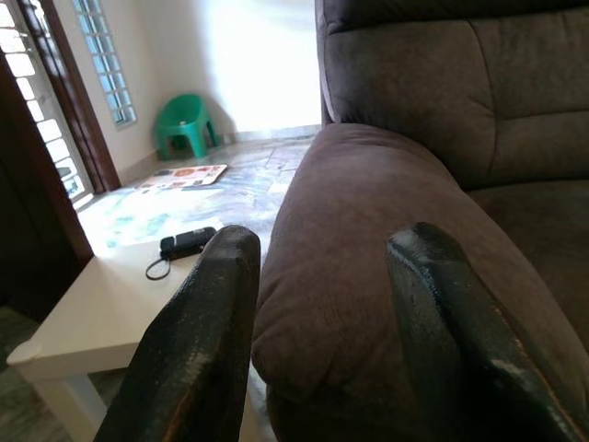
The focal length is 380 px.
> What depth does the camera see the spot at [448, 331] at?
6.2cm.
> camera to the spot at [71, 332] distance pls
61.6cm.
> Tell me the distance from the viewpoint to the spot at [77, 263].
83.6cm.
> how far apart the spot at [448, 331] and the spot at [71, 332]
70.7cm.
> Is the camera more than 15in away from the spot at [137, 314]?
Yes.
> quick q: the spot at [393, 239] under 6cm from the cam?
No.
